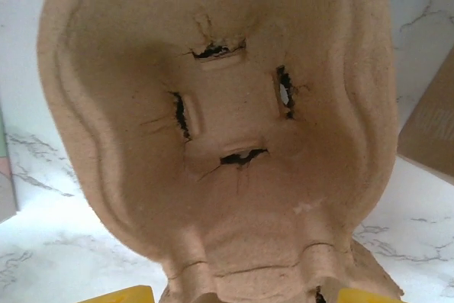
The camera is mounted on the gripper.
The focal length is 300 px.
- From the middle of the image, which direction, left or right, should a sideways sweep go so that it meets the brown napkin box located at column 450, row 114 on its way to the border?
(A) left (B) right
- (B)
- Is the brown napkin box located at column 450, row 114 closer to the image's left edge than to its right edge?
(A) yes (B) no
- (B)
